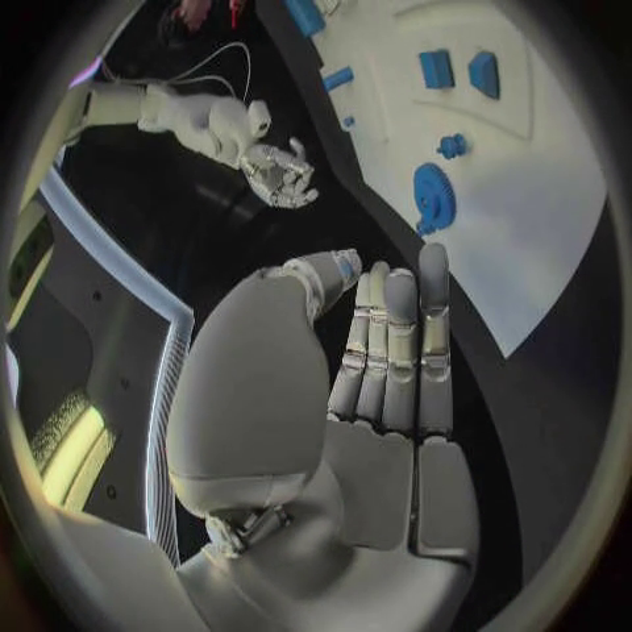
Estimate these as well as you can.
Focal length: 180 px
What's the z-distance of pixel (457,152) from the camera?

8.4 centimeters

